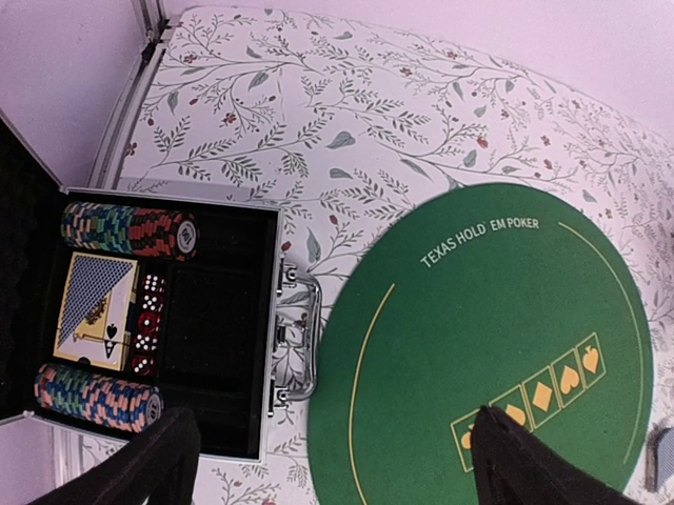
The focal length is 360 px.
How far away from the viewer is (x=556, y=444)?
30.1 centimetres

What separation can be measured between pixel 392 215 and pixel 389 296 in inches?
3.10

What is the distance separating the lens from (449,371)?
12.00 inches

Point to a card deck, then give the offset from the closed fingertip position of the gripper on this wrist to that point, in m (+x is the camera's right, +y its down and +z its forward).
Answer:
[96,309], offset (-0.190, -0.003, 0.148)

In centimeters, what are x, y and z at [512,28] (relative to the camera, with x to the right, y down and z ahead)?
(24.8, -30.5, 39.2)

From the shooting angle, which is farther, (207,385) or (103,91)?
(103,91)

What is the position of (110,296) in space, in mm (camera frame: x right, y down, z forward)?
(-179, 38, 248)

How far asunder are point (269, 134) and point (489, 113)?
27.7 centimetres

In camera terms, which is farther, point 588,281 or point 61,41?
point 588,281

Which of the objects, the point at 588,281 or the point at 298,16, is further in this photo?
the point at 298,16

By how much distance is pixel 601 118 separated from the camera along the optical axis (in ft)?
1.55

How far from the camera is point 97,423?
212 millimetres

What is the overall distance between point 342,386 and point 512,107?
409 mm

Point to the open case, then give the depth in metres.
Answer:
(216,348), 0.271 metres

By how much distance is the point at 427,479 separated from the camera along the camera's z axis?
27.3cm

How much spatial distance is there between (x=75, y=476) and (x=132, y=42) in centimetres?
49.6

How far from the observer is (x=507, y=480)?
7.2 cm

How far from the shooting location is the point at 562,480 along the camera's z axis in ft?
0.17

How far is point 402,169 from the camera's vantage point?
14.06 inches
